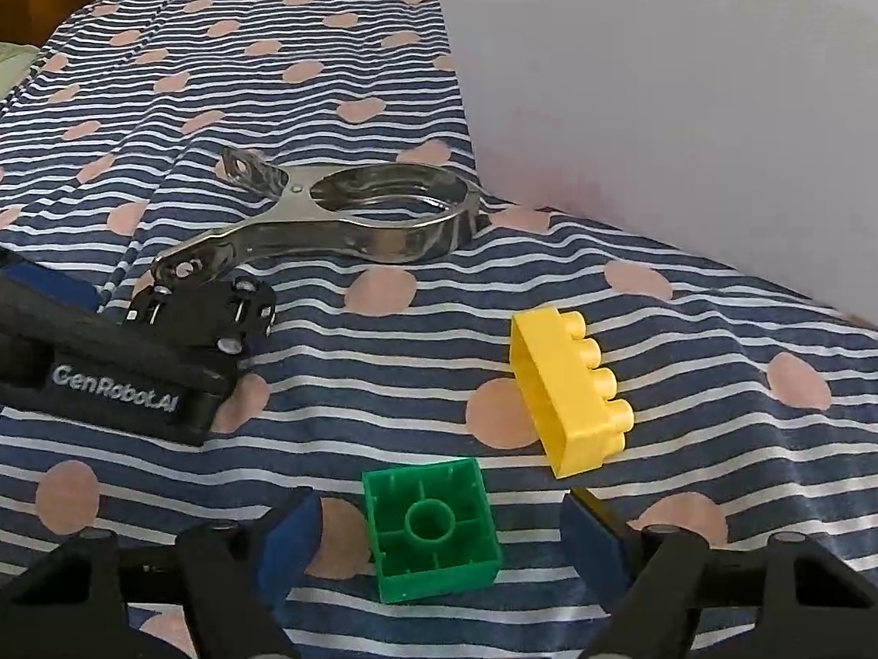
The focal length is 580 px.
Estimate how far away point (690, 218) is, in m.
0.201
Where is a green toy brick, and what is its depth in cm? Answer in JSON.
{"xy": [428, 515], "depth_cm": 13.8}
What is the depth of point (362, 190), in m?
0.242
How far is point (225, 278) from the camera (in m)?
0.222
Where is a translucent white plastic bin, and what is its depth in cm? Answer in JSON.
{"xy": [786, 88], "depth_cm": 13.5}
